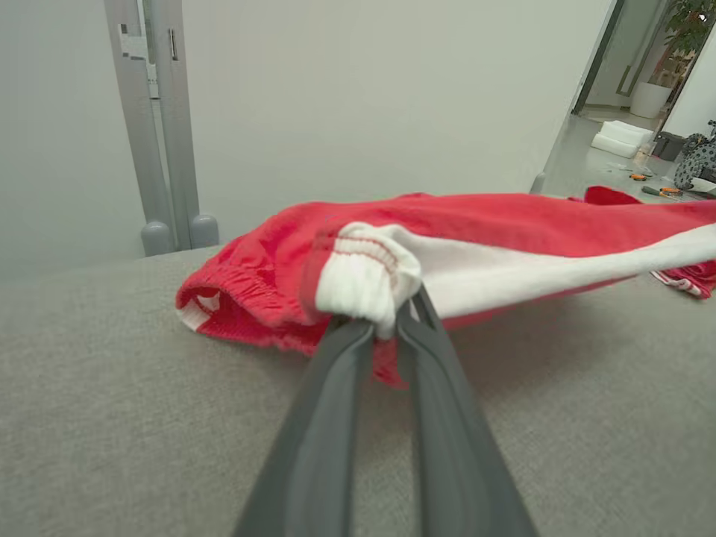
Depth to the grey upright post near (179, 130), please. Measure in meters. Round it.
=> Roughly 0.51 meters.
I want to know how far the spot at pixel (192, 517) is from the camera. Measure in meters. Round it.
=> The spot at pixel (192, 517) sits about 0.14 meters away.
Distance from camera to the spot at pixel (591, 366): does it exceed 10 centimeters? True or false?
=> true
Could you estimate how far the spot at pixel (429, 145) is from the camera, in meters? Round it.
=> I'd say 0.76 meters.
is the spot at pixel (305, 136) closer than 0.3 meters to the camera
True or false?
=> false
